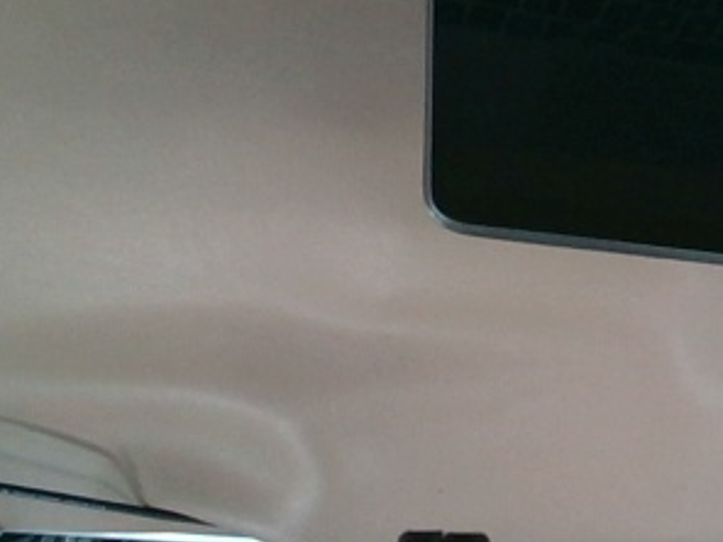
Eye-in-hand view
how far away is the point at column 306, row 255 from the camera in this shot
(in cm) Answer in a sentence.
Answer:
From the lens, the point at column 306, row 255 is about 50.0 centimetres away.
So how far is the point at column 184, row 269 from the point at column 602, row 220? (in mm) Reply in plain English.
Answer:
Straight-line distance, the point at column 184, row 269 to the point at column 602, row 220: 327 millimetres.
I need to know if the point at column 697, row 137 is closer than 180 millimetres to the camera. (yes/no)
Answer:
No
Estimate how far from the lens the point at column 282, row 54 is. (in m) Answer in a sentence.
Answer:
Measured from the camera, the point at column 282, row 54 is 0.418 metres away.
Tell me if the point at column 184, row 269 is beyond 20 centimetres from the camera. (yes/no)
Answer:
Yes
